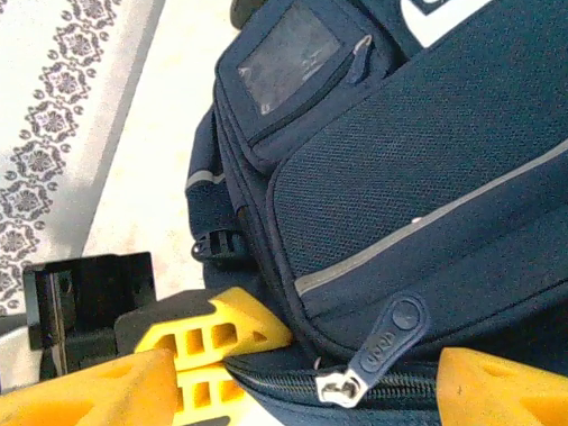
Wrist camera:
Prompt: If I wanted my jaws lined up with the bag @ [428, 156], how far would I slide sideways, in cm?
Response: It's 5.7 cm to the right.

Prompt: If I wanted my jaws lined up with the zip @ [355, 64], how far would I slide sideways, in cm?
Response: It's 3.4 cm to the right.

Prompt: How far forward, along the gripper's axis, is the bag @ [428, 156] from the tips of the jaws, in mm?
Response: 123 mm or so.

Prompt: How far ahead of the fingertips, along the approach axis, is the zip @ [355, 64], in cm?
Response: Something like 23.2 cm.

